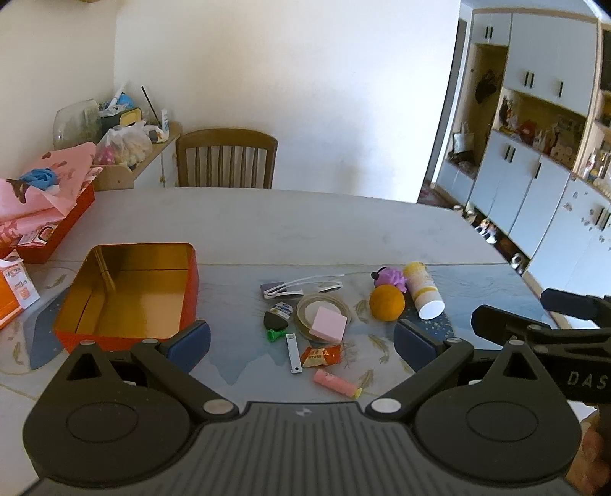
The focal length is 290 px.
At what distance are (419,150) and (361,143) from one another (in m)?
0.348

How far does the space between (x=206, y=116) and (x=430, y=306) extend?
1189 mm

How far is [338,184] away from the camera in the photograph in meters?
1.433

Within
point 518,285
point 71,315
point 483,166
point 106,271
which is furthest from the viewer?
point 483,166

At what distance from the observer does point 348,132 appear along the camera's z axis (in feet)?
4.192

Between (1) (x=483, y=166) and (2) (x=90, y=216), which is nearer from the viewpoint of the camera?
(2) (x=90, y=216)

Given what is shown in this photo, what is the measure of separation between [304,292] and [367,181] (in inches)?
45.30

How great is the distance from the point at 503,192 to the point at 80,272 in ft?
9.068

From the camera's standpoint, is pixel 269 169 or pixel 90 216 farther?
pixel 269 169

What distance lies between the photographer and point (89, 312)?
337mm

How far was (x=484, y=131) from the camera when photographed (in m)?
2.442

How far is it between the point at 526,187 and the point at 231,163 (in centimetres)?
221.9

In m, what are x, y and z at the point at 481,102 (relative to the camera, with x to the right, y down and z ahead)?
(1.996, -1.689, 2.371)

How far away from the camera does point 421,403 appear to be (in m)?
0.061

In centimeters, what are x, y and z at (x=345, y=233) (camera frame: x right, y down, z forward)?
(9.4, -4.5, 60.6)

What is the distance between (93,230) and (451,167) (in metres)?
3.174

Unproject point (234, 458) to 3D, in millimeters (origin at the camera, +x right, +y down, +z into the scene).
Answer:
(-13, 39, 43)

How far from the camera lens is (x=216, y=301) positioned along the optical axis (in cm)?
40.9

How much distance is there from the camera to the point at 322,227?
0.615 meters

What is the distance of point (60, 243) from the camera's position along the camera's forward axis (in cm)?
45.3

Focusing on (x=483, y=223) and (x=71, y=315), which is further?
(x=483, y=223)

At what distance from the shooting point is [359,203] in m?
0.730

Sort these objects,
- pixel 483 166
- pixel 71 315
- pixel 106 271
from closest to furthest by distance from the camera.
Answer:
pixel 71 315
pixel 106 271
pixel 483 166
